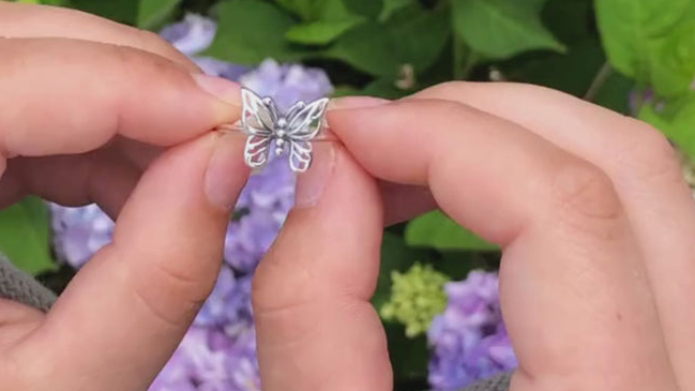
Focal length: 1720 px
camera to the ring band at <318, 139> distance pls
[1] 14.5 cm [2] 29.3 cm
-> [2]
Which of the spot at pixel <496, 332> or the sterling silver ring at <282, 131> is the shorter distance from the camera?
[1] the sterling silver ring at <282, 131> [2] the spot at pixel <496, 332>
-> [1]
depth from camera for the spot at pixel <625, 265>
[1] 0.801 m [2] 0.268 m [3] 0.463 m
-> [2]
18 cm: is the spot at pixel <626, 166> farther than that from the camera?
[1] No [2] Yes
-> [2]
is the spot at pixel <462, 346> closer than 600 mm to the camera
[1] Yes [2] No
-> [1]
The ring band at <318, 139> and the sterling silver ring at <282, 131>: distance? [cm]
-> 1.2 cm
